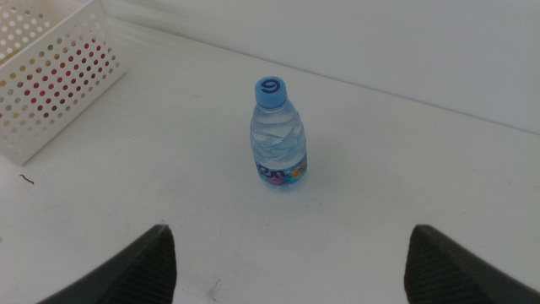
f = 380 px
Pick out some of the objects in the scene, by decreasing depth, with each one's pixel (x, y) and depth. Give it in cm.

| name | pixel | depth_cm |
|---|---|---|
| white perforated plastic basket | [57, 57] | 53.5 |
| clear plastic water bottle | [278, 139] | 41.6 |

